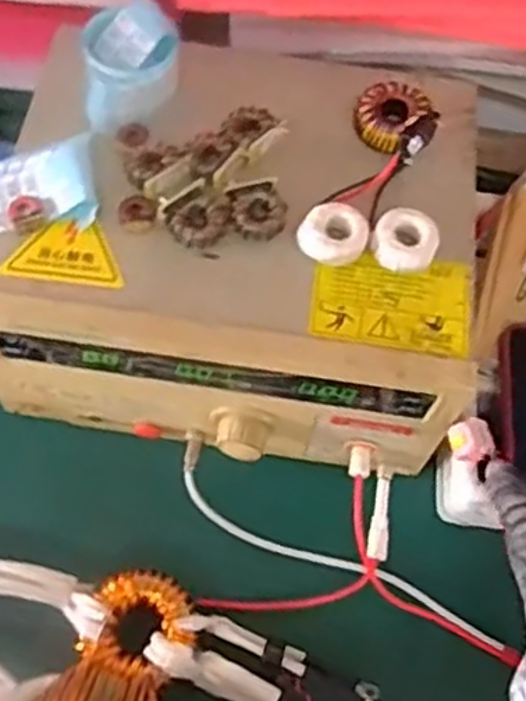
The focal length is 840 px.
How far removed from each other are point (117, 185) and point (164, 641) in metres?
0.296

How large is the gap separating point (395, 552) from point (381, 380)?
0.664ft

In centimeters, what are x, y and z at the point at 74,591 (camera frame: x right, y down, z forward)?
(-12.5, 15.9, 56.2)

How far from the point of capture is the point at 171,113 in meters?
0.612

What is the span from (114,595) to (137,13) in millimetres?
388

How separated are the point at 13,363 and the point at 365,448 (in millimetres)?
254

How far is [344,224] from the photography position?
537 mm

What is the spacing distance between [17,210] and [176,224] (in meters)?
0.104

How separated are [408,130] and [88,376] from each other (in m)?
0.278

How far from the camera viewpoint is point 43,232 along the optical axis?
0.536 m

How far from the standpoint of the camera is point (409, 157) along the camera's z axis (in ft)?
1.895

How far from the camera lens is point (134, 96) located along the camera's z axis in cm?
55.0

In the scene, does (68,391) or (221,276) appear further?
(68,391)

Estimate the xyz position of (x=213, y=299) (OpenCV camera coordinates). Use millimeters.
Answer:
(-31, -32, 525)

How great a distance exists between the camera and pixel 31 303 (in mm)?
525

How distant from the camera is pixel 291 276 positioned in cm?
53.5

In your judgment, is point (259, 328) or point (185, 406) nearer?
point (259, 328)

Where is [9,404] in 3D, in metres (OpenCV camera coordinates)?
(-0.193, 0.040, 0.636)

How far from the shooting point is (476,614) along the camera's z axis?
621 millimetres

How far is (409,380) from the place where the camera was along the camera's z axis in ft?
1.677
